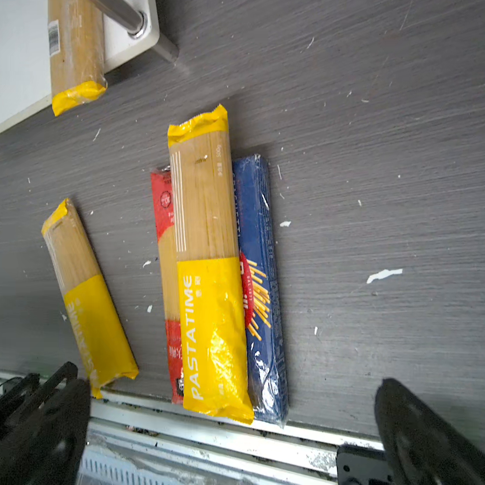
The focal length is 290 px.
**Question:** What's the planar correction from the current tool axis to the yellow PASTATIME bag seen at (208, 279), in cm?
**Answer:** It's 3.8 cm left and 10.6 cm down in the gripper's frame.

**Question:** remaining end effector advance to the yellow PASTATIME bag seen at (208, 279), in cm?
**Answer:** That'd be 19.9 cm.

